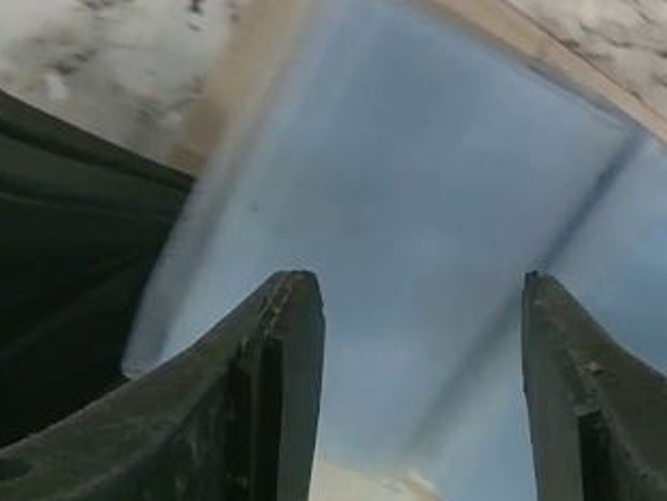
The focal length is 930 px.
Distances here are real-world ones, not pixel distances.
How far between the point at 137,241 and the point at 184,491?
11.3 centimetres

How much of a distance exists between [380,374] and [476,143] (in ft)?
0.18

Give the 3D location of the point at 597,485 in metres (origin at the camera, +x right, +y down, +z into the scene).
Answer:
(0.021, 0.018, 0.072)

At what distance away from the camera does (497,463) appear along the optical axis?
20.8 cm

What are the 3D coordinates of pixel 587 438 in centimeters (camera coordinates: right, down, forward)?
(2.3, 1.7, 8.1)

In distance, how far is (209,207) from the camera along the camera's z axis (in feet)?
0.61

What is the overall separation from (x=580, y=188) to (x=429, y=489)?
8.4 centimetres

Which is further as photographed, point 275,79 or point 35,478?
point 275,79

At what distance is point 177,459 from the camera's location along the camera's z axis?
81mm

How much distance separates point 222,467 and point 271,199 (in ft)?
0.32

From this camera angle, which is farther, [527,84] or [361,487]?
[361,487]

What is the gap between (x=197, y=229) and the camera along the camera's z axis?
7.35 inches

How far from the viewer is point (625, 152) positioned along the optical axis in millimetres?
178

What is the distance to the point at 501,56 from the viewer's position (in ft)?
0.56

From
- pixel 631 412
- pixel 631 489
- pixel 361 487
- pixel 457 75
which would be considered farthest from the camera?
pixel 361 487

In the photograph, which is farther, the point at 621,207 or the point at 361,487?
the point at 361,487

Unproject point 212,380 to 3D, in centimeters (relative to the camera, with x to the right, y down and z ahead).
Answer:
(-1.2, 1.3, 10.0)

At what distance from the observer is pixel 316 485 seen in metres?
0.23

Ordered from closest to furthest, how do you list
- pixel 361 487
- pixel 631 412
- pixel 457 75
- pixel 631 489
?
pixel 631 489 → pixel 631 412 → pixel 457 75 → pixel 361 487

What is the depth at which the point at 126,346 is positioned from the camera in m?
0.20

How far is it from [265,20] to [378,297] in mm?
70

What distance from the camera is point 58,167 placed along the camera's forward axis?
0.17 metres
